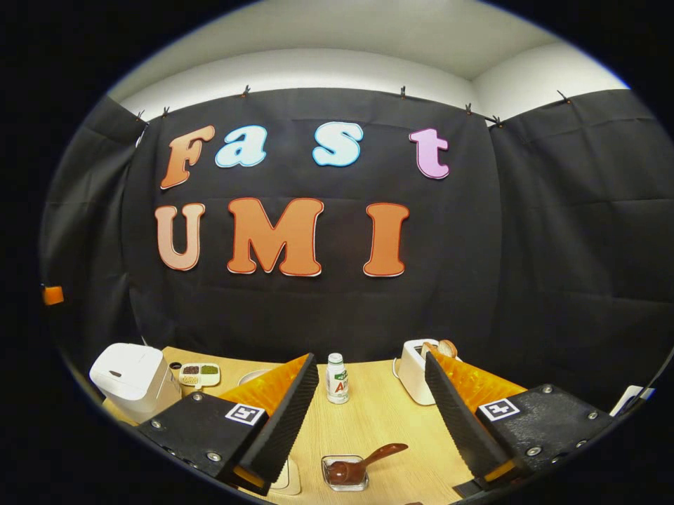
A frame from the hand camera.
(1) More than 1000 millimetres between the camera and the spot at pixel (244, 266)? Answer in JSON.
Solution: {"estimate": false}
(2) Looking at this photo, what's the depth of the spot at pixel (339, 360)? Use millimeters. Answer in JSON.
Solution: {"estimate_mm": 495}
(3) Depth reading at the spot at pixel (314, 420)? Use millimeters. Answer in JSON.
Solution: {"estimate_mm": 418}
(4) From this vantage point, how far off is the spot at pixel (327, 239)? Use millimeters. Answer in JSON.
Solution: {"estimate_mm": 805}
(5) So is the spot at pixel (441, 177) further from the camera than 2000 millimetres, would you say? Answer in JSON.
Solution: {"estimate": false}
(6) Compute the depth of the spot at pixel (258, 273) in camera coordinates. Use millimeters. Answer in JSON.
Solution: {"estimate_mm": 806}
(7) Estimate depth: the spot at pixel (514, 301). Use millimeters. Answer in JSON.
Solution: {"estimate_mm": 696}
